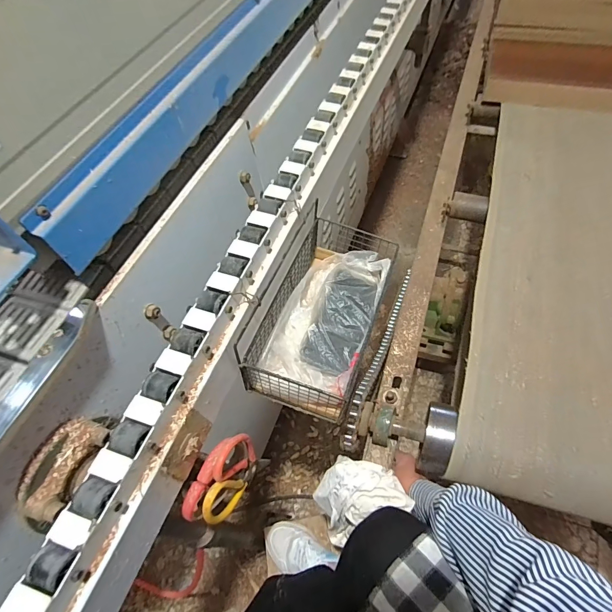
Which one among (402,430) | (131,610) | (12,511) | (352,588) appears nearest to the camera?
(12,511)

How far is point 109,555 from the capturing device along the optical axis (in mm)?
294

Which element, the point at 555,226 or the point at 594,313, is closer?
the point at 594,313

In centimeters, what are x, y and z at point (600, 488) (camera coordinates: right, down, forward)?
(38.7, 24.0, 42.6)

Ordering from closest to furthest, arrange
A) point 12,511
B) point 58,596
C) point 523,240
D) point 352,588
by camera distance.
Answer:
point 58,596 < point 12,511 < point 352,588 < point 523,240

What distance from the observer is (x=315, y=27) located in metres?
0.803

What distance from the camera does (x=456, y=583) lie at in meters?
0.374

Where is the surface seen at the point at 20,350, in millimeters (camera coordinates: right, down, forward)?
(-275, 46, 384)

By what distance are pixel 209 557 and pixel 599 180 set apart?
1365mm

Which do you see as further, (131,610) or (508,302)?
(131,610)

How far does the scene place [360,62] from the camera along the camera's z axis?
0.660 m

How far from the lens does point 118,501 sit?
297 millimetres

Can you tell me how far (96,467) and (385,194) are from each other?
5.749ft

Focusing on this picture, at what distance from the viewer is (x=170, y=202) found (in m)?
0.513

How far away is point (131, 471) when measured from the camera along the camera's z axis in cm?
30.7

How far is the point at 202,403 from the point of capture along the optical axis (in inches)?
14.97

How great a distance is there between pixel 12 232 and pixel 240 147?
361 mm

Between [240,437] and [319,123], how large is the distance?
0.448 m

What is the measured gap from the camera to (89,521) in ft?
0.934

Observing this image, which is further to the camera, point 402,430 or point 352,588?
point 402,430

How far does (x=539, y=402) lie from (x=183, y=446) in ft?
1.572

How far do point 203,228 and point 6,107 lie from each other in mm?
257

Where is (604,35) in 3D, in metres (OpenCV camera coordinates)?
(0.849, -0.762, 1.051)
